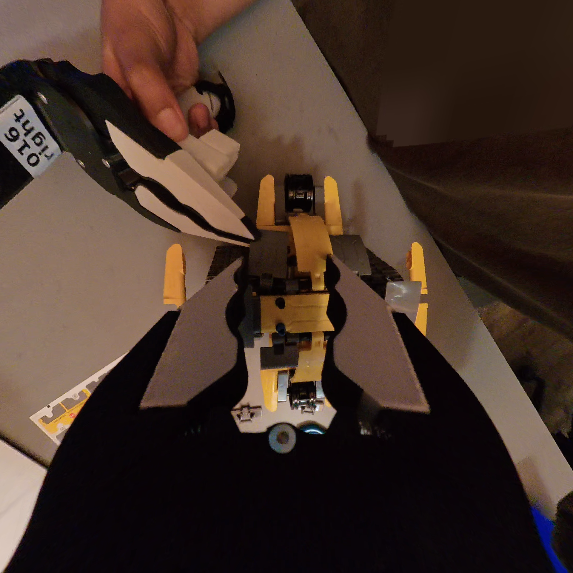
Q: What is the direct line distance between pixel (165, 32) and pixel (218, 151)?
(1) 128 millimetres
(2) 194 millimetres
(3) 84 millimetres
A: 3
Q: Check which of pixel (446, 166) and pixel (218, 151) is farther from the camera.
(1) pixel (446, 166)
(2) pixel (218, 151)
A: 1
Q: Tell me: pixel (563, 411) or pixel (306, 52), which is nearer the camera?
(1) pixel (563, 411)
(2) pixel (306, 52)
A: 2
Q: How far away from the viewer does pixel (366, 299) sit?
(1) 161 millimetres
(2) 100 millimetres
(3) 260 millimetres
(4) 419 millimetres
A: 2
Q: From pixel (366, 299), how far is pixel (101, 339)?
(1) 452 millimetres
(2) 277 millimetres
A: 2
Q: Is pixel (101, 339) located more distant from the camera compared to pixel (165, 32)?
(1) Yes
(2) No
A: 1
